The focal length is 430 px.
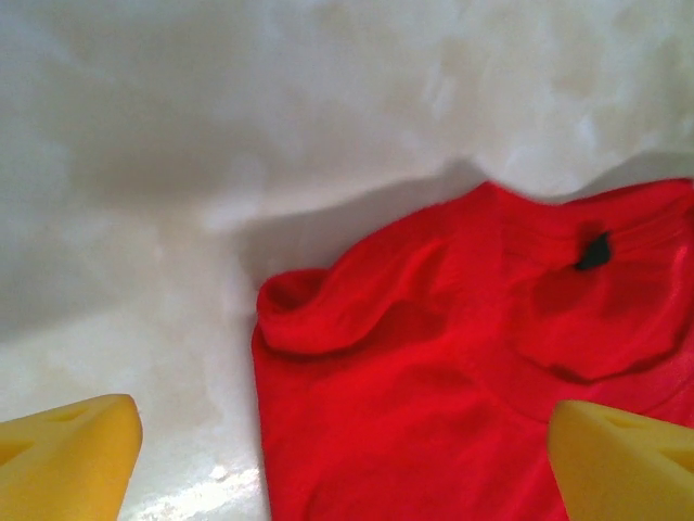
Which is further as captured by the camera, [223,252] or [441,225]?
[441,225]

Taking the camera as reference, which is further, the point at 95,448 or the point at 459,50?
the point at 459,50

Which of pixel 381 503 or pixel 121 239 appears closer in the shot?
pixel 121 239

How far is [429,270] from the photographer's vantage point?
14.9cm

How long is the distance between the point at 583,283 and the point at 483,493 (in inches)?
3.96

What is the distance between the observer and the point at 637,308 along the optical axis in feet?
0.643

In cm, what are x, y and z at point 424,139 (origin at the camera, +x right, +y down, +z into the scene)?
(3.0, -4.5, 15.3)

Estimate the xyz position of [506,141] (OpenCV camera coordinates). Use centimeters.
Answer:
(6.7, -4.9, 16.9)

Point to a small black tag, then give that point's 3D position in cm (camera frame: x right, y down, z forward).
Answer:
(592, 252), at (11.1, -0.5, 18.5)

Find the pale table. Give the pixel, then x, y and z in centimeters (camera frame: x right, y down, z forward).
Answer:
(217, 129), at (-3.5, -3.9, 12.2)

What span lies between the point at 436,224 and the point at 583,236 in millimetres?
81

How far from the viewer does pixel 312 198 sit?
138 mm

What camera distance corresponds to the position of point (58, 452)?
0.069m

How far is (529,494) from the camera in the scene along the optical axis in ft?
0.618

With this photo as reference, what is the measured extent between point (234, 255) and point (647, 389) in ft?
0.718

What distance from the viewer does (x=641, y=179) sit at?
210 mm

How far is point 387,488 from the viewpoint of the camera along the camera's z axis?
0.158 meters

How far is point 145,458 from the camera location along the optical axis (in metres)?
0.127

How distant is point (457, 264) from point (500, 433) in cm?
8.0
